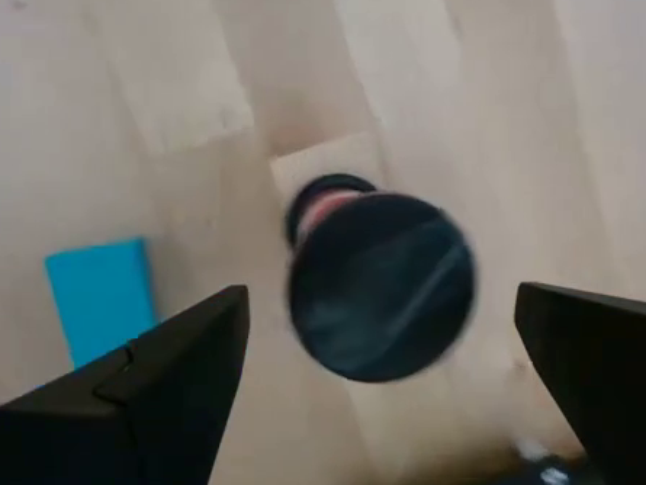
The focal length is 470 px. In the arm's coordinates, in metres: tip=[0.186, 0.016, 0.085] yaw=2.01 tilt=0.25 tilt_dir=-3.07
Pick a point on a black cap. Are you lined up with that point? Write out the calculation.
Black cap: at (379, 286)
Spot straight below the gripper: (391, 306)
Offset right in the image ≈ -0.003 m
Offset up in the image ≈ 0.006 m
Image right, in the arm's axes = (cos(yaw), sin(yaw)) = (cos(2.01), sin(2.01)) = (-0.425, 0.905)
Image up, in the arm's axes = (-sin(yaw), cos(yaw)) = (-0.905, -0.425)
Move = offset right × image right + offset up × image up = -0.003 × (-0.425, 0.905) + 0.006 × (-0.905, -0.425) = (-0.004, -0.005) m
Target = tip + move = (0.186, 0.016) + (-0.004, -0.005) = (0.182, 0.011) m
Length of the move = √((-0.004)² + (-0.005)²) = 0.006 m
Lined up (within 0.02 m)? 0.006 < 0.02, so yes
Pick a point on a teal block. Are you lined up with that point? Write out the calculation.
Teal block: at (100, 299)
Spot straight below the gripper: (391, 306)
Offset right in the image ≈ -0.099 m
Offset up in the image ≈ -0.020 m
Image right, in the arm's axes = (cos(yaw), sin(yaw)) = (cos(2.01), sin(2.01)) = (-0.425, 0.905)
Image up, in the arm's axes = (-sin(yaw), cos(yaw)) = (-0.905, -0.425)
Move = offset right × image right + offset up × image up = -0.099 × (-0.425, 0.905) + (-0.020) × (-0.905, -0.425) = (0.060, -0.081) m
Target = tip + move = (0.186, 0.016) + (0.060, -0.081) = (0.246, -0.065) m
Length of the move = √(0.060² + (-0.081)²) = 0.101 m
Lined up (within 0.02 m)? 0.101 ≥ 0.02, so no
